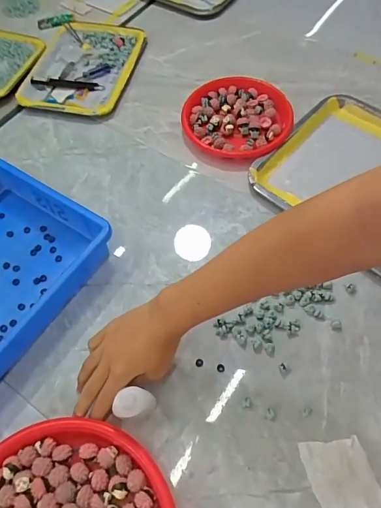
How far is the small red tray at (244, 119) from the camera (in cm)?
62.7
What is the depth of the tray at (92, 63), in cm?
71.0
